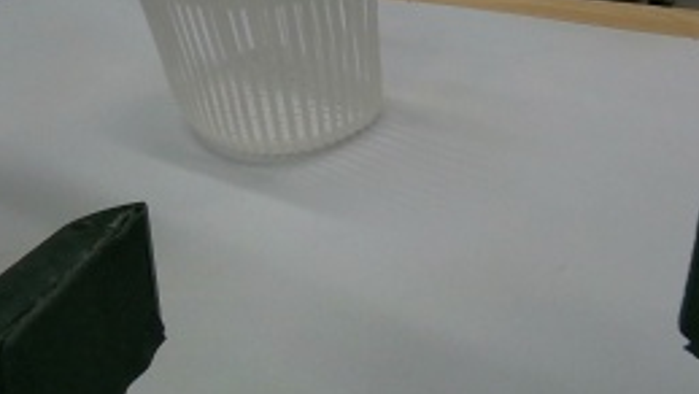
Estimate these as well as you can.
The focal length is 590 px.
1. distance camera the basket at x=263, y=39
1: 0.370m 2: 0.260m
2
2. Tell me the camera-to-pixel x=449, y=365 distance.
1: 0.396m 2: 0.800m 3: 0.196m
3
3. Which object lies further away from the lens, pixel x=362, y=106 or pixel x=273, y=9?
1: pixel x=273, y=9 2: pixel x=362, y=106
2
